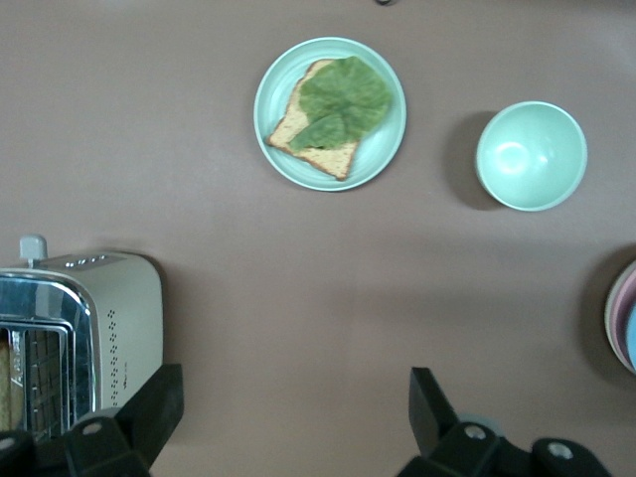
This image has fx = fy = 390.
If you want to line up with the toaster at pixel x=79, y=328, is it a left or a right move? Left.
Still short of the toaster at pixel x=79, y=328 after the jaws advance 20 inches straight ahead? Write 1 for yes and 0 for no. 0
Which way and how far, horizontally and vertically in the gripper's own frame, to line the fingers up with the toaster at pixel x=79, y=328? 9.3 inches left, 1.8 inches down.
